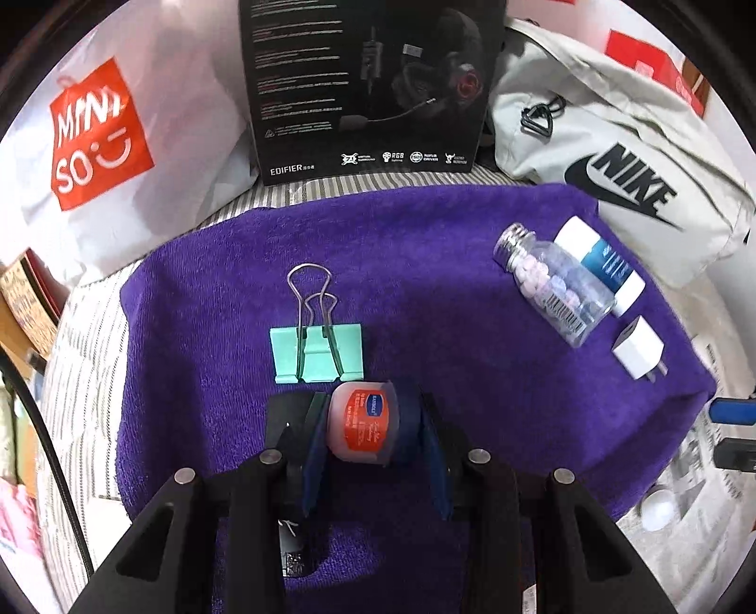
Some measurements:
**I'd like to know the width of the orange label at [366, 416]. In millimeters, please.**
Roughly 17 millimeters.

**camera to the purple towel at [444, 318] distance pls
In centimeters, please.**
Roughly 15.5 centimeters.

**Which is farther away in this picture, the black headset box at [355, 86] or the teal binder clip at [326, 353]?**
The black headset box.

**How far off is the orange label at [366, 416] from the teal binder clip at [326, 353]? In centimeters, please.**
Roughly 3.6 centimeters.

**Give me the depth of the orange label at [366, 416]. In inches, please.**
Roughly 4.2 inches.

